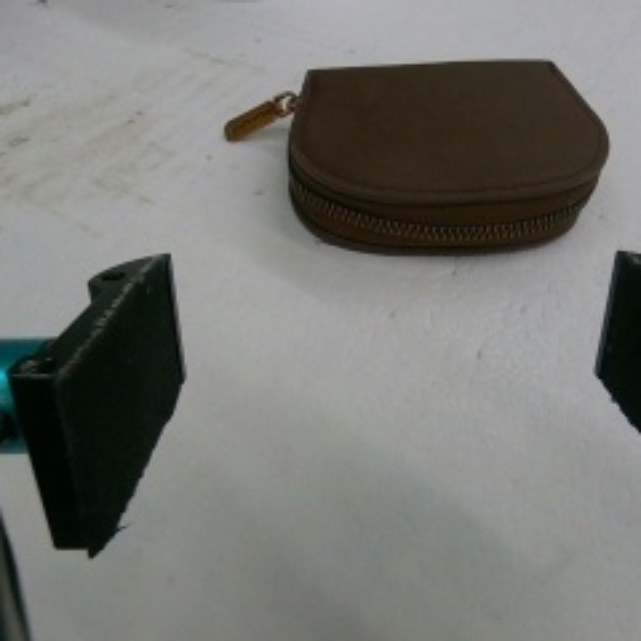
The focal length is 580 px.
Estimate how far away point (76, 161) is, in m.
0.232
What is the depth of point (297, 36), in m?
0.301
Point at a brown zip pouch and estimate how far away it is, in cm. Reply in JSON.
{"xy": [450, 153], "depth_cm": 18.6}
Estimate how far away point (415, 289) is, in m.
0.186
